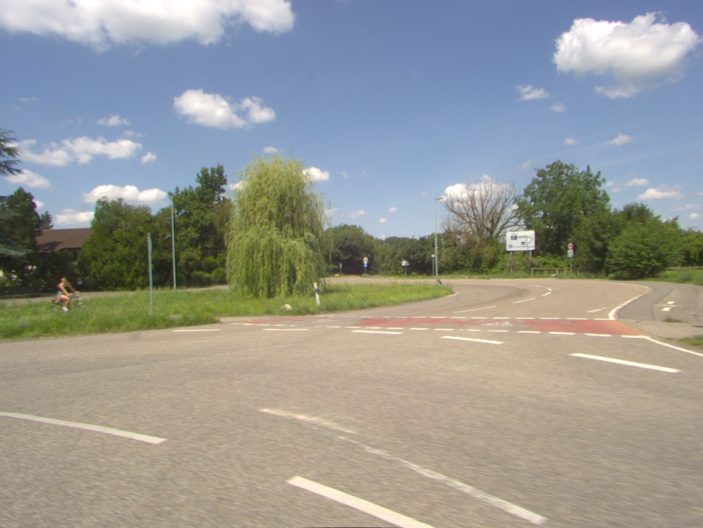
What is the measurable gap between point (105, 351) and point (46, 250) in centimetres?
4396

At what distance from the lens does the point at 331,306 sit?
18.7 m

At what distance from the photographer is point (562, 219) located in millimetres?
58947

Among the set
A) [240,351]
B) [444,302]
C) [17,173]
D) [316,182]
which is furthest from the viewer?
[17,173]

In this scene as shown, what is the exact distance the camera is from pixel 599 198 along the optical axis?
58.0m

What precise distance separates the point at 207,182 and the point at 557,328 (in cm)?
5532

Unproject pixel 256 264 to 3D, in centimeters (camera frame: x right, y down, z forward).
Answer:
(-584, 5, 2659)

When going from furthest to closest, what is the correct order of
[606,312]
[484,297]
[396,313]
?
[484,297] → [396,313] → [606,312]

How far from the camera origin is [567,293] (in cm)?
2371

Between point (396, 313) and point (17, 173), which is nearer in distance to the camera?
point (396, 313)

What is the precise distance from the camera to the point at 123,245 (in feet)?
139

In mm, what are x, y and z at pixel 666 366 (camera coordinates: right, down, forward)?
(4768, 1487, 6510)

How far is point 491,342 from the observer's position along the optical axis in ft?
29.0

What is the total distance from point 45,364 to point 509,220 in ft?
221

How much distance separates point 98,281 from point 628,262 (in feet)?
151

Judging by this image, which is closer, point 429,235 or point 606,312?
point 606,312

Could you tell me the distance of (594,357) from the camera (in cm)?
717

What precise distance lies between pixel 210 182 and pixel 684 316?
55339 mm

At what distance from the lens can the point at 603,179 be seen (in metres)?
59.0

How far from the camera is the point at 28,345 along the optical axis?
11.0m

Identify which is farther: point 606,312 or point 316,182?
point 316,182

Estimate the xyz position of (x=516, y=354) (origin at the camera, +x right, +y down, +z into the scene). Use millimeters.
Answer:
(2902, 1528, 7560)

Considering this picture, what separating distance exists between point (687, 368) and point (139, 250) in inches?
1727
